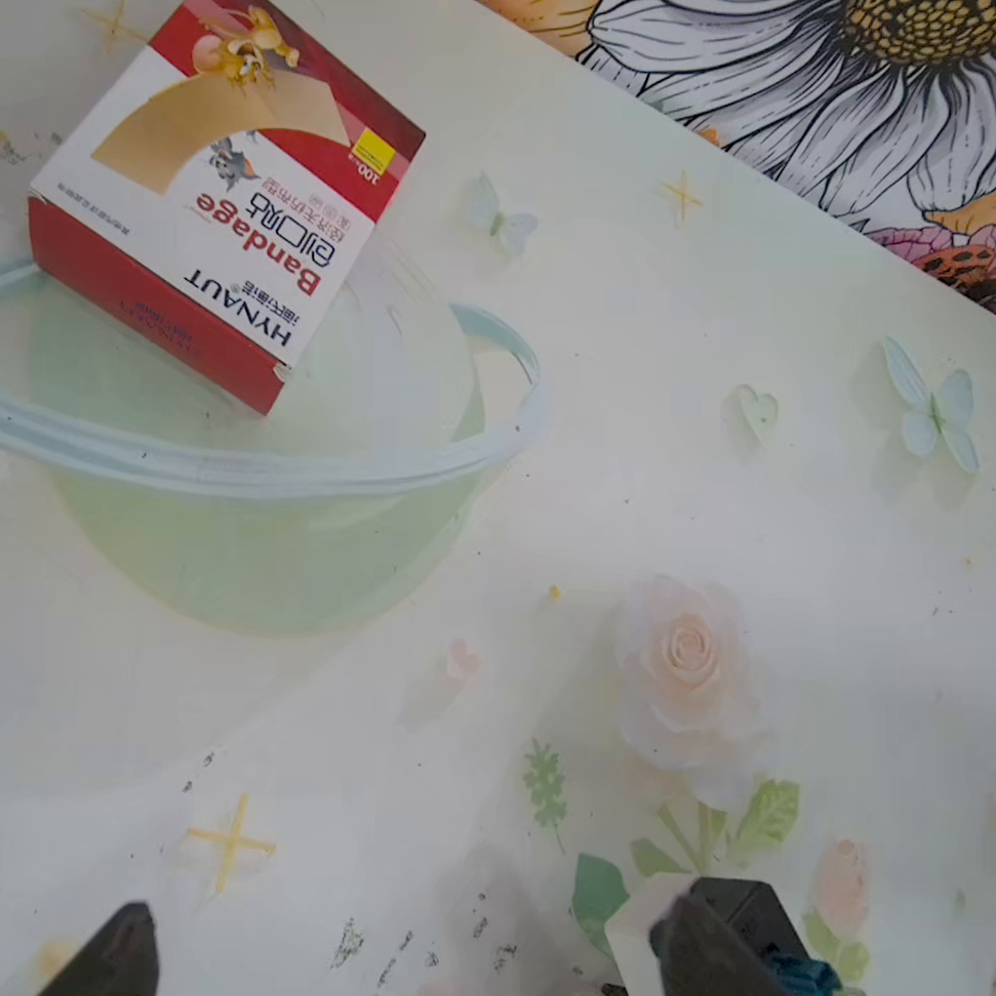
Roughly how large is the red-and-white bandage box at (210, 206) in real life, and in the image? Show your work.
True size: about 13.7 cm
Edges: (130, 327), (319, 43)
Apparent size = sqrt((319 - 130)^2 + (327 - 43)^2) = 341 px
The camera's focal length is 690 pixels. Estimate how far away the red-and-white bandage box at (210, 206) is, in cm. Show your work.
Depth = focal length * true size / apparent size = 690 * 13.7 / 341 = 27.7 cm
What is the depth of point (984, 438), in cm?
53.1
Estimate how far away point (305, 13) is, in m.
0.347
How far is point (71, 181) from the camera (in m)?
0.237
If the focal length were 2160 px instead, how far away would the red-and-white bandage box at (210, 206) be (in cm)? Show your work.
Depth = focal length * true size / apparent size = 2160 * 13.7 / 341 = 86.8 cm
